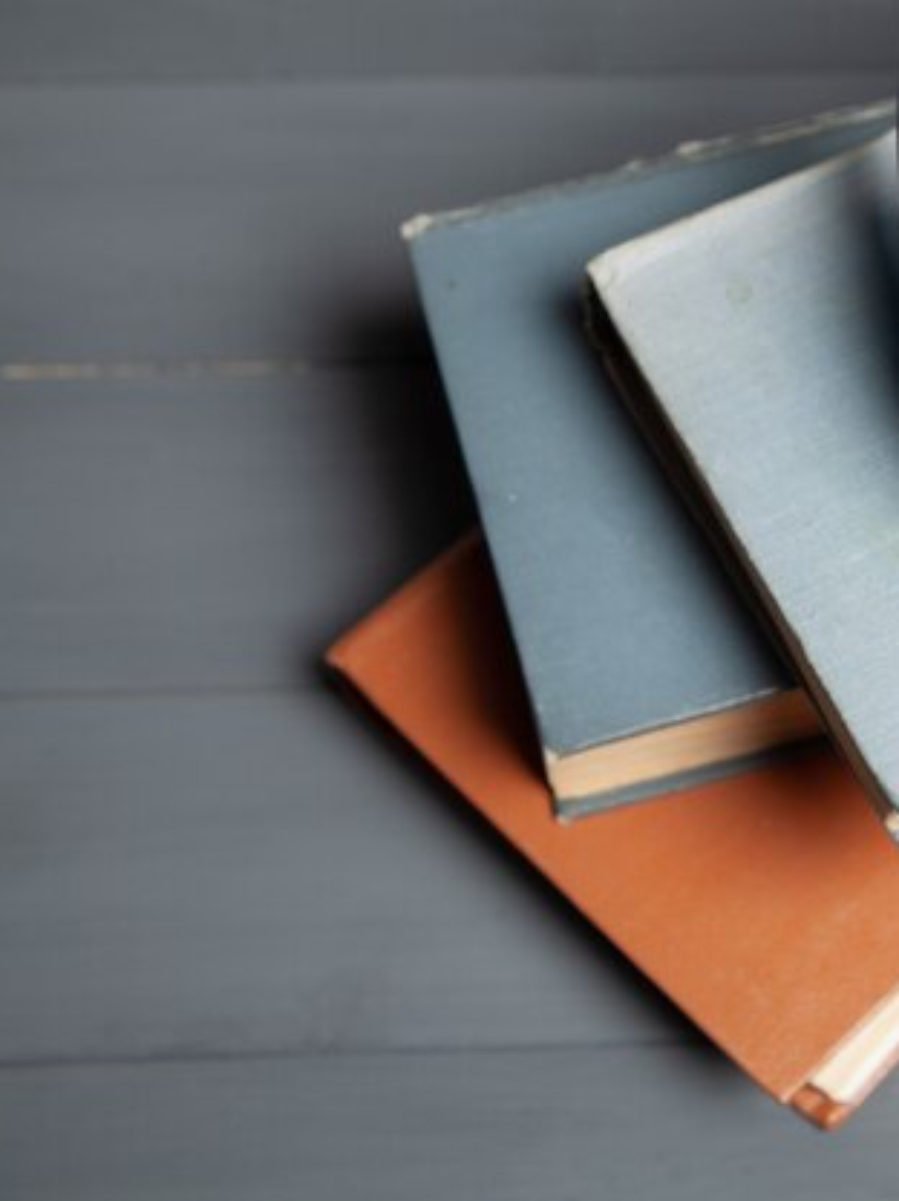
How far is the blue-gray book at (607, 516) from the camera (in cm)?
80.3
